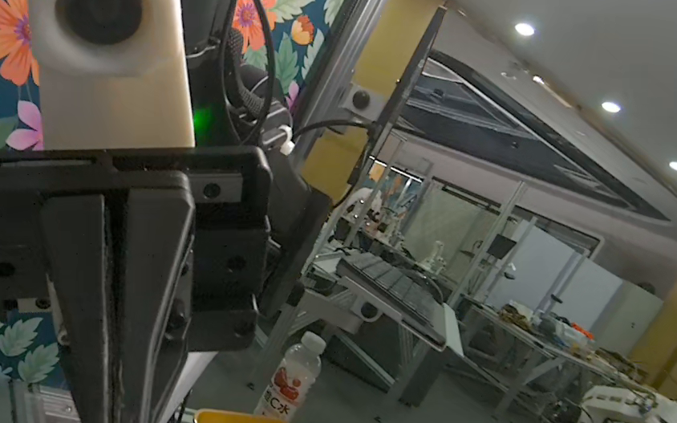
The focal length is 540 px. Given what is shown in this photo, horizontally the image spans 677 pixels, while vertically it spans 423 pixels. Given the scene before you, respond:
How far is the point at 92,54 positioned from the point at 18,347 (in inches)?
27.22

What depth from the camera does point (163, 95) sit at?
6.19 inches

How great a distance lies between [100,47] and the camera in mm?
130

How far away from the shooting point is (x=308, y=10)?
0.769 metres

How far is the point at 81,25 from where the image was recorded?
0.123 m

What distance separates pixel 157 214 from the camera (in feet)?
0.498

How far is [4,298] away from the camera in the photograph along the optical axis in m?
0.169

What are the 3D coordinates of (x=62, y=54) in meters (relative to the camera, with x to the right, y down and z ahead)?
(-0.071, -0.039, 0.127)

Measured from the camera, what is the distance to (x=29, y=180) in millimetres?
151

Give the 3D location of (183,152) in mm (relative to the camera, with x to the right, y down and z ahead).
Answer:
(-53, -19, 178)

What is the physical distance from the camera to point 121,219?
156 mm

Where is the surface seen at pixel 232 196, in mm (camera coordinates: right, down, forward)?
(-38, -5, 190)

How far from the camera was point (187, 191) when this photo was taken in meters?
0.161

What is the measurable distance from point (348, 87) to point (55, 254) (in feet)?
2.323
